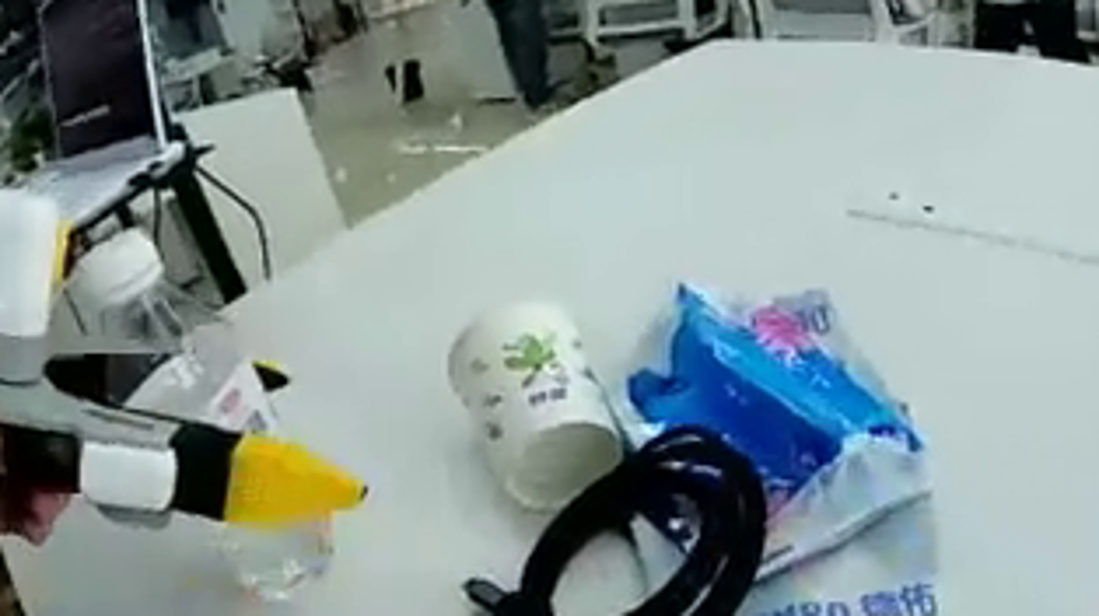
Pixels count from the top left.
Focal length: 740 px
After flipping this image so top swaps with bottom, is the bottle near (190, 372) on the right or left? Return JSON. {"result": "left"}
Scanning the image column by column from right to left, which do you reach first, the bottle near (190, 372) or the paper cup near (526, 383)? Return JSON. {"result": "the paper cup"}
